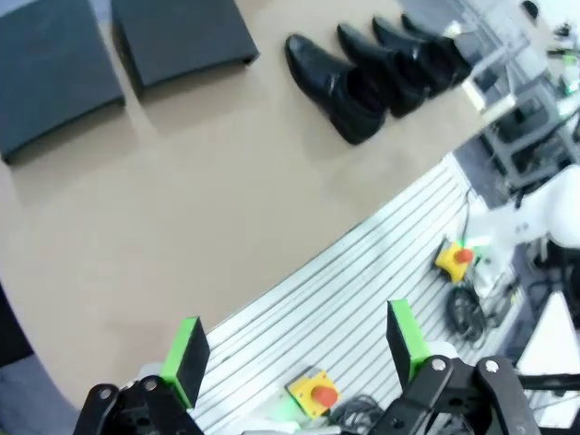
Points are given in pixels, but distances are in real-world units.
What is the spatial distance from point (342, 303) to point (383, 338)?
0.453 ft

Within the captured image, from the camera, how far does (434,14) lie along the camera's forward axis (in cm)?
269.2

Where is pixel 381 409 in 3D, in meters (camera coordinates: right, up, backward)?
(0.209, -0.440, -0.664)

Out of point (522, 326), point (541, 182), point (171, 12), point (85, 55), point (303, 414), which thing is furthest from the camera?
point (541, 182)

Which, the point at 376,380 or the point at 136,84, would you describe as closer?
the point at 136,84

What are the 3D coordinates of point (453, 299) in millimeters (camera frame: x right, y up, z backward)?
(432, -215, -801)

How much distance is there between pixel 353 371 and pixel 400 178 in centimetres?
42.8

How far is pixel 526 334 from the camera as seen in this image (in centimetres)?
205.9

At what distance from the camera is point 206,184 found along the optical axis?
1.678ft

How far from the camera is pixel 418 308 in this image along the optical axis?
2.551 ft

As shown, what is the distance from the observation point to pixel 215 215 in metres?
0.505

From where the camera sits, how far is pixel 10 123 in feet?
1.121

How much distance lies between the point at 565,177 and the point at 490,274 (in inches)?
14.91

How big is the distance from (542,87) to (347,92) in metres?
2.053

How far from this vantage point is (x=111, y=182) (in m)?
0.454

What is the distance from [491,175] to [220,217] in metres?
2.596

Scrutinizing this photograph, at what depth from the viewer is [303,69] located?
0.612 metres

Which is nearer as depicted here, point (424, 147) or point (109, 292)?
point (109, 292)

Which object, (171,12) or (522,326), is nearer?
(171,12)

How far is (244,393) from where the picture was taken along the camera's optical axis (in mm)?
574

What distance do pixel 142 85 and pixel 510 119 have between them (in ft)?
9.345

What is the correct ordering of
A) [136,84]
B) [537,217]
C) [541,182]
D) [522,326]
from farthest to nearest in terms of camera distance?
[541,182] > [522,326] > [537,217] > [136,84]

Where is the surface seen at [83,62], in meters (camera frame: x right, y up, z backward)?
(-0.306, 0.232, -0.395)
